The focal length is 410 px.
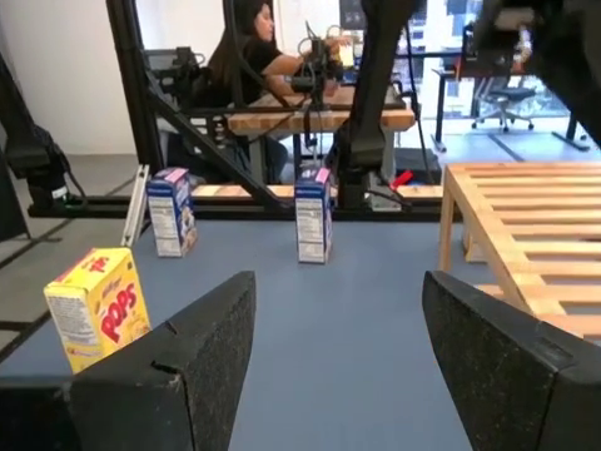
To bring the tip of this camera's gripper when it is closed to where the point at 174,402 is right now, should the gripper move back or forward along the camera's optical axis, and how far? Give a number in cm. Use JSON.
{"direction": "back", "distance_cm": 5.1}

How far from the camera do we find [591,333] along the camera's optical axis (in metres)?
0.188

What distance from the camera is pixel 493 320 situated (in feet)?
0.245

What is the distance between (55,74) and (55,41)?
257 millimetres

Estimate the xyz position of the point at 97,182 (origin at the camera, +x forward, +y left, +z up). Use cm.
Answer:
(307.1, 152.5, 32.5)

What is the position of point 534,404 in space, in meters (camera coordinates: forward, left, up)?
(0.062, -0.036, -0.028)

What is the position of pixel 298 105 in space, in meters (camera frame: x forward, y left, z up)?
(1.633, 0.006, 0.482)

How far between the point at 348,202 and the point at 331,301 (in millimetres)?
250

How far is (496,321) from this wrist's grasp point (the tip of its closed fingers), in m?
0.042

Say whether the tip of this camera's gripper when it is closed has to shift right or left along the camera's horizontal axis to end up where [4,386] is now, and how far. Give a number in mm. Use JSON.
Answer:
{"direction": "left", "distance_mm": 38}

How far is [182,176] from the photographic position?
598 mm

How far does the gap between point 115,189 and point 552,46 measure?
3.072 metres

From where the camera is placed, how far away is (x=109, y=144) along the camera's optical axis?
356.9cm

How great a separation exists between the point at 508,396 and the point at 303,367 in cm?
35.1

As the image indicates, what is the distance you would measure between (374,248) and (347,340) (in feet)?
0.688

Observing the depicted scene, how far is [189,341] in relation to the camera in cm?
6.9

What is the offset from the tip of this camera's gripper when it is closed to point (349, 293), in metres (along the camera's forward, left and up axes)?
(0.402, -0.049, -0.068)

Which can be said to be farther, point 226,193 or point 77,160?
point 77,160

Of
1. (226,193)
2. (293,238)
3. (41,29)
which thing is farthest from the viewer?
(41,29)

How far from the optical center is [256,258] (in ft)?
1.985

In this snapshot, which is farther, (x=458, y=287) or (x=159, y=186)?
(x=159, y=186)

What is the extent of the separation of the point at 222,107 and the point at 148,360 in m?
1.830

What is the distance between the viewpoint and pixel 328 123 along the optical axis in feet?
5.026

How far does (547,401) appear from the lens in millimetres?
59

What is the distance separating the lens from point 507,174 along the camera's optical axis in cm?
39.0

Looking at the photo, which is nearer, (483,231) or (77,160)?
(483,231)

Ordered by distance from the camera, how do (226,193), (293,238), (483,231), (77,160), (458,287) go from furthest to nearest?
(77,160)
(226,193)
(293,238)
(483,231)
(458,287)
